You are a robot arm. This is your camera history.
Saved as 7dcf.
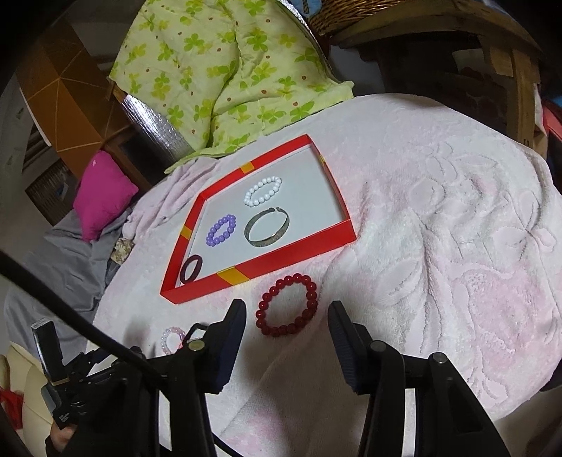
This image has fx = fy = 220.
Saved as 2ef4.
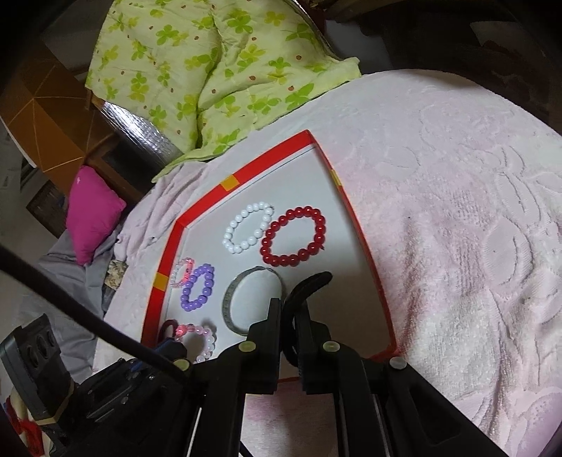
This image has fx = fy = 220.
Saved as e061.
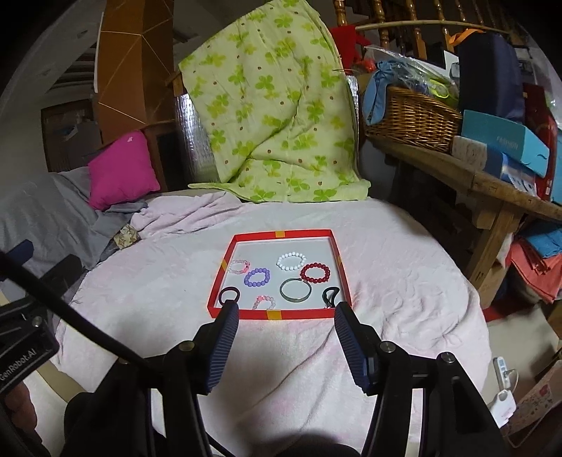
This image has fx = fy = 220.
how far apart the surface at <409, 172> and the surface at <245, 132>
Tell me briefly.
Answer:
approx 0.904 m
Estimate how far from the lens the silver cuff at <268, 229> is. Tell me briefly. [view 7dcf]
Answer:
Depth: 0.276 m.
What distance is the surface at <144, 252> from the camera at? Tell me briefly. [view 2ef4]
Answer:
Looks like 0.564 m.
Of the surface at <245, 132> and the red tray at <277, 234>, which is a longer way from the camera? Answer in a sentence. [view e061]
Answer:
The surface at <245, 132> is more distant.
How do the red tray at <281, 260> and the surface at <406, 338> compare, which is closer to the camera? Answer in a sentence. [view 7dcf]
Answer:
I'd say the surface at <406, 338>.
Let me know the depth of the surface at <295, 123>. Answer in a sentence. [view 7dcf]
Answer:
It's 0.580 m away.
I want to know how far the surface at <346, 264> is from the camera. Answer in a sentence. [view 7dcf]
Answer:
I'd estimate 0.194 m.
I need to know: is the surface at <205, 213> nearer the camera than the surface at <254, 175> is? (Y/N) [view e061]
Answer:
Y
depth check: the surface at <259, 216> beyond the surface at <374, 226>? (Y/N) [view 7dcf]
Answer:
Y
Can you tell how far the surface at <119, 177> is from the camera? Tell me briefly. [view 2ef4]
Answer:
Roughly 0.752 m.
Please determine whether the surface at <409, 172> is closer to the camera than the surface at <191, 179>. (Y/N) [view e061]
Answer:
Y
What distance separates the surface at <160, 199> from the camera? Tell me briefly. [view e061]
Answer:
About 0.835 m from the camera.
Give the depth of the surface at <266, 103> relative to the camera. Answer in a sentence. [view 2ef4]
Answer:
The camera is 0.563 m from the surface at <266, 103>.
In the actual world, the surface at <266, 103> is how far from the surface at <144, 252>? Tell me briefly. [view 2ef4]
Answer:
About 0.598 m.
